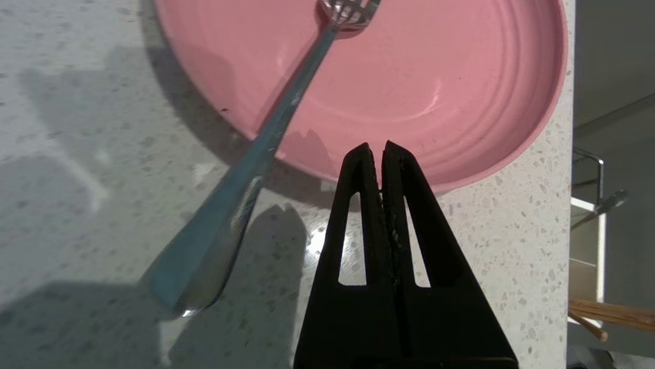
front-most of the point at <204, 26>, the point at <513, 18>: the point at <204, 26>
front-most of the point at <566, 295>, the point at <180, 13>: the point at <180, 13>
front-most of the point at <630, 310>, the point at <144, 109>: the point at <144, 109>
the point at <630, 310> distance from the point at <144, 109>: 0.595 metres
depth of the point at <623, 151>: 0.588 metres
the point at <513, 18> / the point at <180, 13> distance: 0.162 metres
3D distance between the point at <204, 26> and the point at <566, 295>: 0.214 metres
